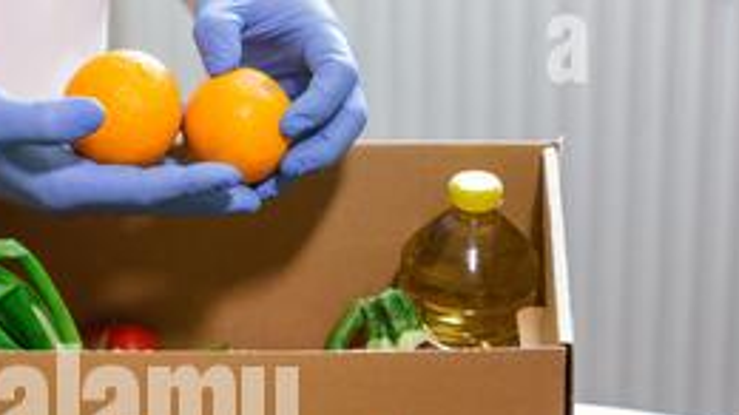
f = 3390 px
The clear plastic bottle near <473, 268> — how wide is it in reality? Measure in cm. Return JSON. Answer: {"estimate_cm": 8.4}
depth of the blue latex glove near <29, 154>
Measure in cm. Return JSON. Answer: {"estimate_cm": 206.7}
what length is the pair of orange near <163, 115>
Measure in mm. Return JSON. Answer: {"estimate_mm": 135}
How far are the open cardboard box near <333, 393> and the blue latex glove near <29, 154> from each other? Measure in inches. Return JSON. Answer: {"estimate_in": 12.4}
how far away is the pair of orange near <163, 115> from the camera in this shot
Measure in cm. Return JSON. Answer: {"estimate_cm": 208.5}
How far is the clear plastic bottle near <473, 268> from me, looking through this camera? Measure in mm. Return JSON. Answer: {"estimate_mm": 2084}
